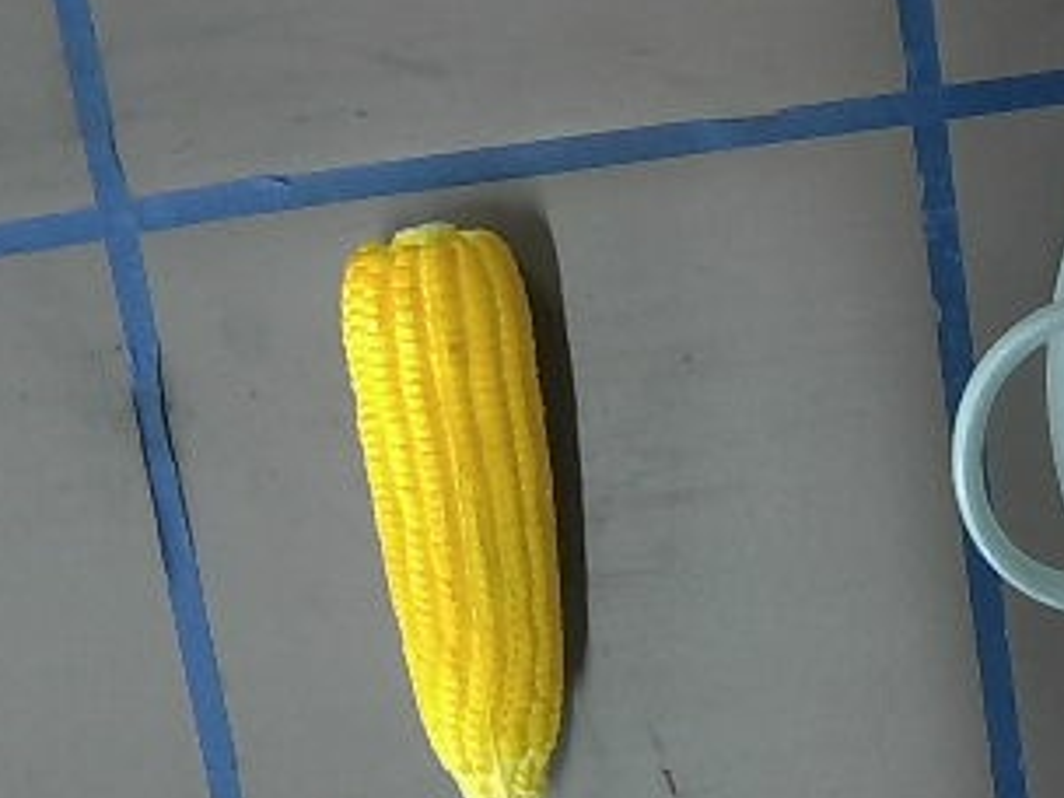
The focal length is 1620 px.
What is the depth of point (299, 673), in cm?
49.6
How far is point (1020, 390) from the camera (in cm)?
47.3
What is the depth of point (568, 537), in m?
0.49
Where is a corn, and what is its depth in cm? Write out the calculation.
Location: (435, 320)
Edge pixels: (384, 550), (554, 528)
Size in pixels = √((554 − 384)² + (550 − 528)²) = 171 px
Physical size ≈ 4.7 cm
Depth = focal length × physical size ÷ size in pixels = 1620 × 4.7 ÷ 171 = 44.5 cm
